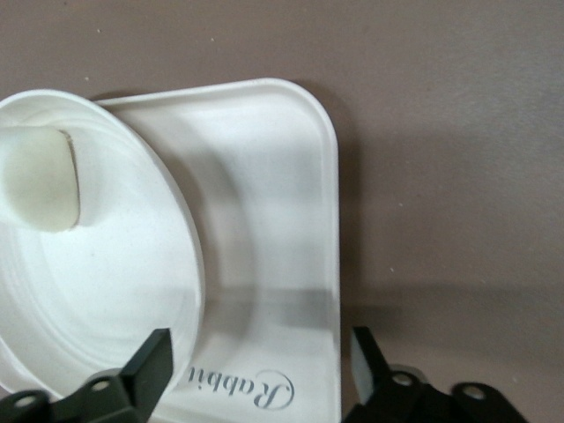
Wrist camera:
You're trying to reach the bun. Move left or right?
Confirmed: left.
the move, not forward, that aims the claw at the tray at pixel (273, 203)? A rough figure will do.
You'd go 0.01 m to the right and 0.06 m up.
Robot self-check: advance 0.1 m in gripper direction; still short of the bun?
no
